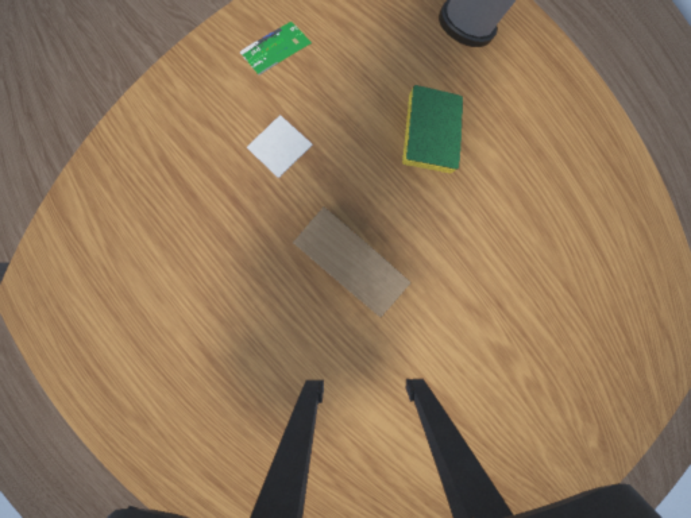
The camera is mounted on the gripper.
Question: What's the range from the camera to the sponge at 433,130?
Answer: The sponge at 433,130 is at a depth of 34.9 cm.

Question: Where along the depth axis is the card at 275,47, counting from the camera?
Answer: The estimated depth of the card at 275,47 from the camera is 36.5 cm.

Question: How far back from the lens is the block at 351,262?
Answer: The block at 351,262 lies at roughly 35.0 cm from the camera.

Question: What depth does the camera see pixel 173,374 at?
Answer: Judging by eye, pixel 173,374 is 37.9 cm from the camera.

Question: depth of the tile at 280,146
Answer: From the lens, the tile at 280,146 is about 36.8 cm away.

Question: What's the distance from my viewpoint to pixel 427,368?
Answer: Looking through the camera, pixel 427,368 is about 38.8 cm away.

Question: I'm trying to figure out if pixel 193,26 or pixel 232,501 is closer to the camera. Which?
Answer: Looking at pixel 193,26 and pixel 232,501, what sits nearer the lens is pixel 232,501.

